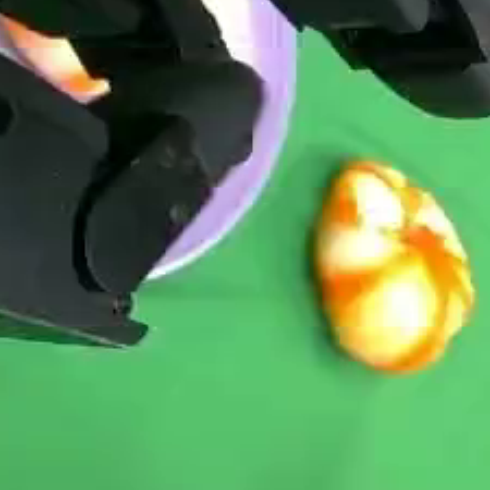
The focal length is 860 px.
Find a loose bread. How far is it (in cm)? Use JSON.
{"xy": [388, 264], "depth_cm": 41.0}
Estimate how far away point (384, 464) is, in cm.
45.5
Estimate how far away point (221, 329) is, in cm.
38.3
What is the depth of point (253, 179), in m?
0.371
